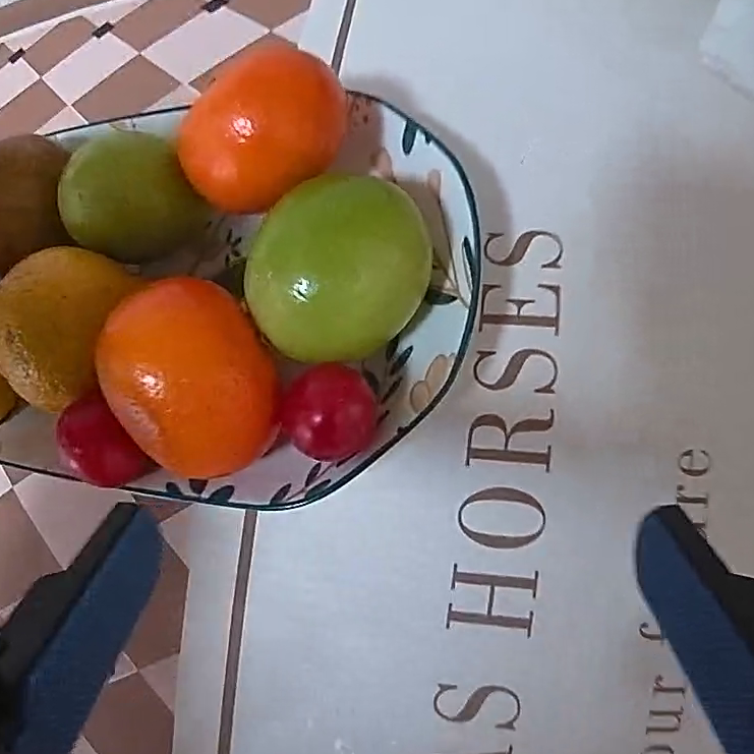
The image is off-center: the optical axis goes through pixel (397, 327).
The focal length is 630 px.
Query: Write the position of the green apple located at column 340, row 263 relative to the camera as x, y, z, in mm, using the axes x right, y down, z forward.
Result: -15, -20, 176
